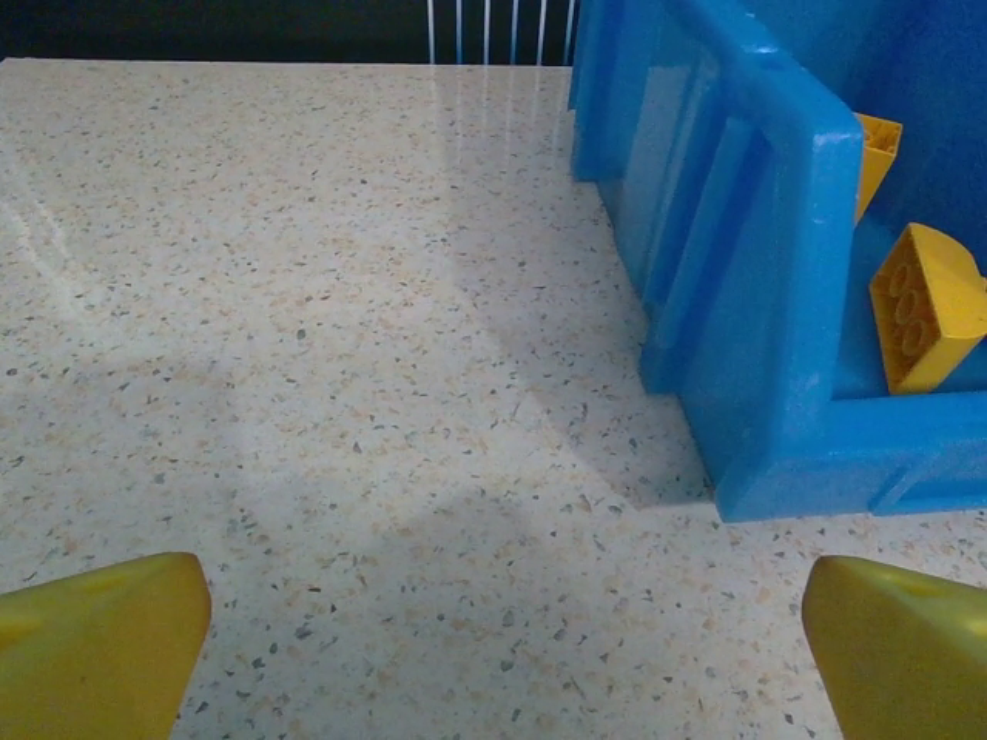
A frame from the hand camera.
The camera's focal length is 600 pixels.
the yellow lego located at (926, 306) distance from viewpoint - 0.210 meters
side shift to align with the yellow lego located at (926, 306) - right by 0.149 meters
